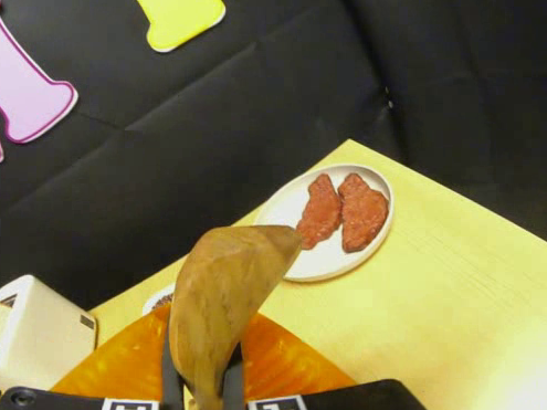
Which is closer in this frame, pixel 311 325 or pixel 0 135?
pixel 311 325

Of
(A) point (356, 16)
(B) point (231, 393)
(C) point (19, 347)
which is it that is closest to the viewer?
(B) point (231, 393)

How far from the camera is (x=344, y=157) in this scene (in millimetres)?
607

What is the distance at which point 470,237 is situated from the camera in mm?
369

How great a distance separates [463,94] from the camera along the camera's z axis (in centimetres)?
71.3

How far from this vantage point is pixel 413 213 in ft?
1.444

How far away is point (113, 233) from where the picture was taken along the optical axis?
66.0 centimetres

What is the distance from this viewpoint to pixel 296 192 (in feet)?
1.888

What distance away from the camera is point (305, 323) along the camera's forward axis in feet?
1.313

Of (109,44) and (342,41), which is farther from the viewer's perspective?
(342,41)

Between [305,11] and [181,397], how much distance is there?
77.7 centimetres

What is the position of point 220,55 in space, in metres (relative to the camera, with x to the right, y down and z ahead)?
(-0.093, -0.318, 0.610)

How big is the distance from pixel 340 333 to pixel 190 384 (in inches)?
12.41

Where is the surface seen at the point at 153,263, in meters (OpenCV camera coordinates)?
(-0.253, 0.150, 0.729)

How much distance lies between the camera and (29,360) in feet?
1.167

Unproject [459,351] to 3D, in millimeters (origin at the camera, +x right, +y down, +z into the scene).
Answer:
(187, 167, 282)

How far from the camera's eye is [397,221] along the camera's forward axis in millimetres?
448

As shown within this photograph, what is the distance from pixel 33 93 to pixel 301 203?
50.2 cm

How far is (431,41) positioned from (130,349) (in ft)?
2.686

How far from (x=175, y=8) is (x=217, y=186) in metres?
0.408

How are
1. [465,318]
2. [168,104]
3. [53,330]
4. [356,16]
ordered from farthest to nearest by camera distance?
[356,16] > [168,104] > [53,330] > [465,318]

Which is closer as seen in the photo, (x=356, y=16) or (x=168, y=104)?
(x=168, y=104)

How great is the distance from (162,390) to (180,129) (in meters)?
0.615
